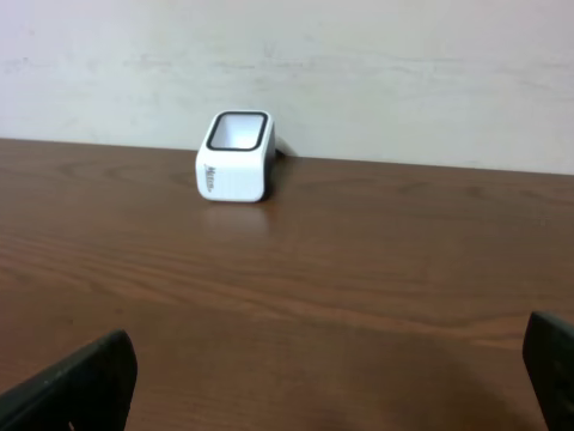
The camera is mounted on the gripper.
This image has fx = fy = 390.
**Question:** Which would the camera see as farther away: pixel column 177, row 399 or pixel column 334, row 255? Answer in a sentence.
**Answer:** The farther one is pixel column 334, row 255.

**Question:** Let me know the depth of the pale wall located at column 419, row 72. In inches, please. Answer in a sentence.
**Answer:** I'd say 20.3 inches.

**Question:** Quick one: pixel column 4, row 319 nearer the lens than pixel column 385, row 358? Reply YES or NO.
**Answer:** NO

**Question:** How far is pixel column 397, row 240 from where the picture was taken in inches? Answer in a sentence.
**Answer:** I'd say 16.4 inches.

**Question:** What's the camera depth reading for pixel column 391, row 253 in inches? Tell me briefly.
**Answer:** Maybe 15.6 inches.

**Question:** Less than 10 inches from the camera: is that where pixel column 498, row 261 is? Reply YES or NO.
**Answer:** NO

